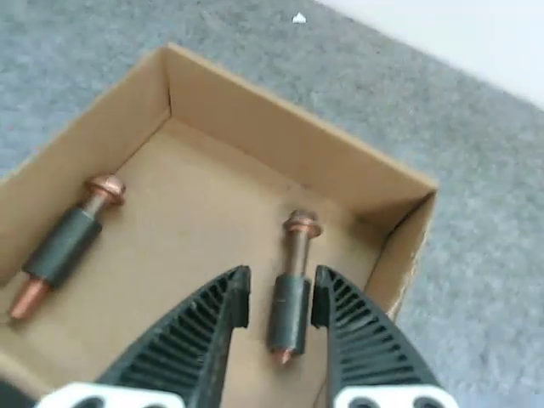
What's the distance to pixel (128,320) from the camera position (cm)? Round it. 18 cm.
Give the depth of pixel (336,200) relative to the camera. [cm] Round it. 22 cm.
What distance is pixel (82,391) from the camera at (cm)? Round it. 7 cm.
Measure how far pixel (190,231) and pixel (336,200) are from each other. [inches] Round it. 3 in.
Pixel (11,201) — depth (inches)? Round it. 6 in.
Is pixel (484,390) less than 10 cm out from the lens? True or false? False.
